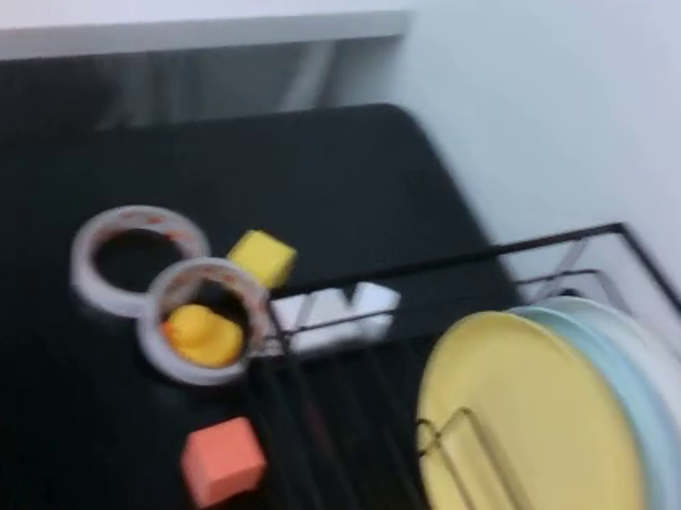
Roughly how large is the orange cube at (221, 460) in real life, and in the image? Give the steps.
Physical size ≈ 5.1 cm
Edges: (185, 474), (259, 447)
Apparent size = √((259 - 185)² + (474 - 447)²) = 79 px
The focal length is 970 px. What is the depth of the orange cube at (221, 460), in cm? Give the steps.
Distance from the camera = focal length · physical size / apparent size = 970 · 5.1 / 79 = 62.6 cm
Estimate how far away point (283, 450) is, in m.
0.658
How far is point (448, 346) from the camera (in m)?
0.642
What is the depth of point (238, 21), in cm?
92.6
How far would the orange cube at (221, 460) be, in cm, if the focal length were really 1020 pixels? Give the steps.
Distance from the camera = focal length · physical size / apparent size = 1020 · 5.1 / 79 = 65.8 cm
